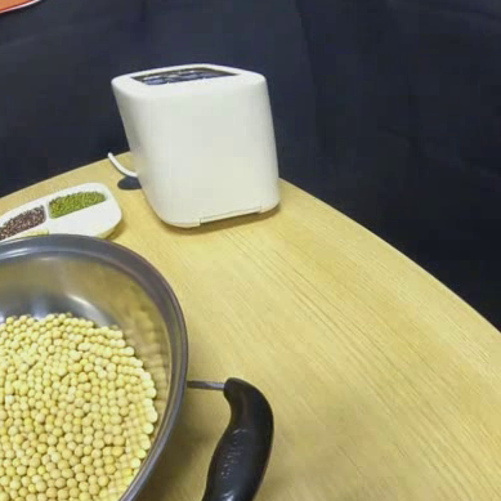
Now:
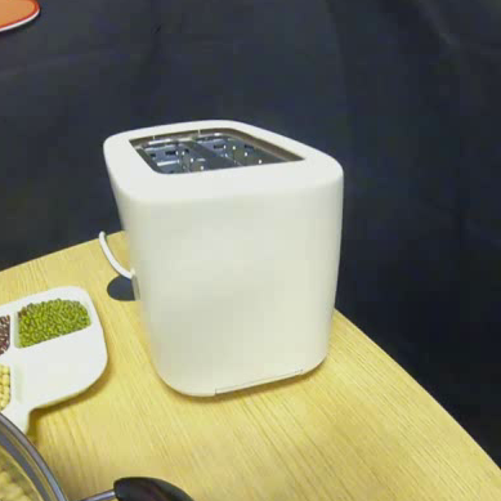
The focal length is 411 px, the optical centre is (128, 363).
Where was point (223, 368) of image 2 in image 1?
[204, 206]
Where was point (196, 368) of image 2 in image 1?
[185, 208]
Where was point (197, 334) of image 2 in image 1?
[184, 181]
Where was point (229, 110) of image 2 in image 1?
[209, 60]
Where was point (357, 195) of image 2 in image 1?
[324, 123]
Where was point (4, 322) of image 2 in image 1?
[38, 210]
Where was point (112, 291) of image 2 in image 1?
[122, 185]
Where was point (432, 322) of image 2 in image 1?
[399, 228]
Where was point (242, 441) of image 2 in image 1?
[225, 255]
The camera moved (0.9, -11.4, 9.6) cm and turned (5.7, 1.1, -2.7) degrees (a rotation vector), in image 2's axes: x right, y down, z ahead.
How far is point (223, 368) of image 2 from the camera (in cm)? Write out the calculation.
In image 1: (204, 206)
Lens distortion: too large to triangulate
Depth by eye ≈ 23.0 cm
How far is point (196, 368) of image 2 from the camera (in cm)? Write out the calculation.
In image 1: (185, 208)
Lens distortion: too large to triangulate
Depth by eye ≈ 23.1 cm
